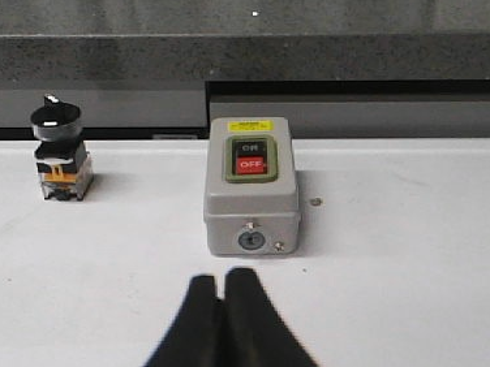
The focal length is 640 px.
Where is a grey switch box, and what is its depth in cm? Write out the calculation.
Pixel: (252, 193)
Opposite edges: (206, 186), (297, 186)
Span in the image = 297 - 206 = 91 px
True span ≈ 5.5 cm
Distance = focal length · true span / span in the image = 640 · 5.5 / 91 = 38.7 cm
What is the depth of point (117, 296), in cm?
38.2
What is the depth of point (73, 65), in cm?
50.5
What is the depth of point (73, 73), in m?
0.509
